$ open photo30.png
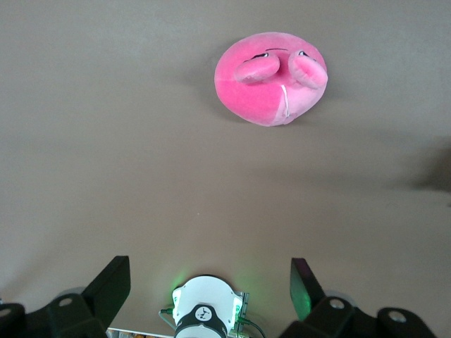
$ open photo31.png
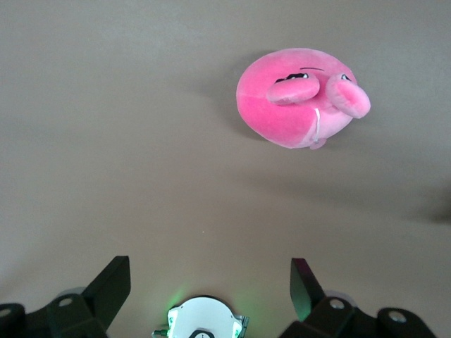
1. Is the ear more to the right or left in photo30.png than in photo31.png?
Left.
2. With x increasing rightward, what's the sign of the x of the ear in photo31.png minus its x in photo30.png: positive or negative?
Positive.
